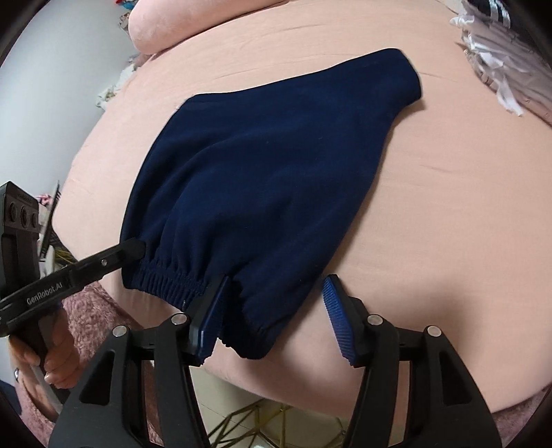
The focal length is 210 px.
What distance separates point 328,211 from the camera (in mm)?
109

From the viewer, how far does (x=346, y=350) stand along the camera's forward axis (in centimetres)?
6.8

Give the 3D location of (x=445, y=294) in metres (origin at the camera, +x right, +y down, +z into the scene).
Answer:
(0.091, 0.036, 0.082)

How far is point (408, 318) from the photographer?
0.09 meters

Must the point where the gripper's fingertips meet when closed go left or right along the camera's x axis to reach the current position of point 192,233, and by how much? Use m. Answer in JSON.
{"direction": "left", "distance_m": 0.050}

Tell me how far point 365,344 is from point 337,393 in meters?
0.06

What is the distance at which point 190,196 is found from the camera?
13.2 cm

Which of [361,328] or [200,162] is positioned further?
[200,162]

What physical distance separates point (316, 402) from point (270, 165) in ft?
0.48

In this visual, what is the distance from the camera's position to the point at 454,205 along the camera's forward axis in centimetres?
9.1

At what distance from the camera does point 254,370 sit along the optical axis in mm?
112

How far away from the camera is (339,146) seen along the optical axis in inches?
4.53

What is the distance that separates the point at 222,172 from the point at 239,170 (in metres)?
0.01

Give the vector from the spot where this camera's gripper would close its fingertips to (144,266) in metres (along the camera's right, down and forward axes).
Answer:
(-0.096, -0.007, 0.003)

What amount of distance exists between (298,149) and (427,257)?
0.10 meters

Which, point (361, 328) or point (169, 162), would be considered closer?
point (361, 328)

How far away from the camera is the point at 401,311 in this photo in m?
0.09

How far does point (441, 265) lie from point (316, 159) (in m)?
0.09

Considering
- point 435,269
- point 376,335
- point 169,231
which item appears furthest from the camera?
point 169,231

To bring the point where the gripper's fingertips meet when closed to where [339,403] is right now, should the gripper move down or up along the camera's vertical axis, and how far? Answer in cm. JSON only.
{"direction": "down", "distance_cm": 6.6}

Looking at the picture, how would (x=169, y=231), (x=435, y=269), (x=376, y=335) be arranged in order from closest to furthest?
(x=376, y=335)
(x=435, y=269)
(x=169, y=231)

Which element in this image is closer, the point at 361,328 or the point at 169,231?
the point at 361,328

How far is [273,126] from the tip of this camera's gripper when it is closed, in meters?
0.10

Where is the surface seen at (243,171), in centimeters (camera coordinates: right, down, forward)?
(-1.9, -3.4, 12.8)

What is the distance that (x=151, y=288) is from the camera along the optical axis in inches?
4.92

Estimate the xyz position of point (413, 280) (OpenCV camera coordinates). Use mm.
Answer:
(73, 28, 92)
